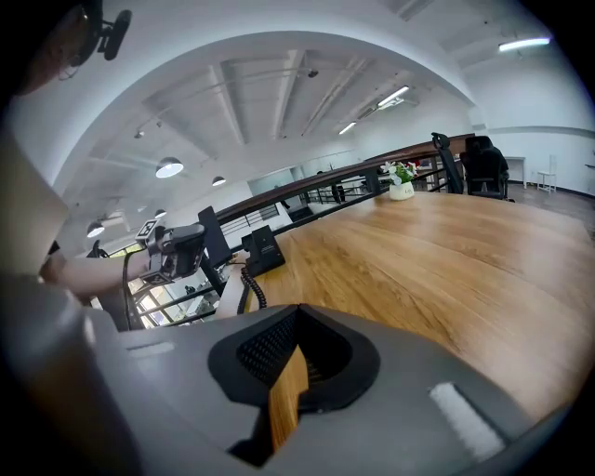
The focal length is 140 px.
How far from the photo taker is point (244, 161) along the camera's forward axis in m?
4.808

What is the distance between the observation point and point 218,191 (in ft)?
16.143

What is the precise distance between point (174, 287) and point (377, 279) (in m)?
6.143

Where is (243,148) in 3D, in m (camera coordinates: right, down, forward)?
(-2.171, -3.332, 4.565)

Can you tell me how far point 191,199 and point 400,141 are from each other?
7764 millimetres

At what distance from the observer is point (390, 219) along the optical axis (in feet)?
1.449

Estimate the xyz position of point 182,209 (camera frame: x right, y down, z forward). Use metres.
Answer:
(-4.678, -1.080, 4.565)

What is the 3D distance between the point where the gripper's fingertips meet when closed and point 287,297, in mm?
184

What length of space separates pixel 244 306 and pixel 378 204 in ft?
2.333

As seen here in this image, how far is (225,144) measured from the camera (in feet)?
13.466

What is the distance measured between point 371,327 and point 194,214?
639.9 cm

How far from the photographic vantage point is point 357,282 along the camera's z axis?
251 mm

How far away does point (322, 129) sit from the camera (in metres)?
4.907

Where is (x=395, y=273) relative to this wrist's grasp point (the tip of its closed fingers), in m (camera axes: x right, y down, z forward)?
(0.184, 0.016, 0.124)

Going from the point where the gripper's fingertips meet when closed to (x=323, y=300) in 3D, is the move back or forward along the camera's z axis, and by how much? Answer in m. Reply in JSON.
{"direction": "forward", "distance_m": 0.131}

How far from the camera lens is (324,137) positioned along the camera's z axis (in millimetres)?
5244

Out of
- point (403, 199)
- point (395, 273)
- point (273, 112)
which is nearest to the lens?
point (395, 273)

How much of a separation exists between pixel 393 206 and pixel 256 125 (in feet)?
16.626

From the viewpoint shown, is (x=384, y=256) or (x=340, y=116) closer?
(x=384, y=256)

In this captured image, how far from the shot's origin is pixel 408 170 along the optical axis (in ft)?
1.711

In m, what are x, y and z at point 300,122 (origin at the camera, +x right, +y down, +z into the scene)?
(-0.008, -4.062, 4.180)

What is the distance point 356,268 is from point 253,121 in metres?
5.070

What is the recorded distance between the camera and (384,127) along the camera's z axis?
12.248 feet

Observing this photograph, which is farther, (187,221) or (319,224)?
(187,221)

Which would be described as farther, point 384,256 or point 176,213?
point 176,213

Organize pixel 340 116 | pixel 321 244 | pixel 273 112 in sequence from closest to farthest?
pixel 321 244 → pixel 273 112 → pixel 340 116

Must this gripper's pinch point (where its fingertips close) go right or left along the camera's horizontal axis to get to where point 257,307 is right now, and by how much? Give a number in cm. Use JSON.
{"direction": "left", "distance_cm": 8.6}
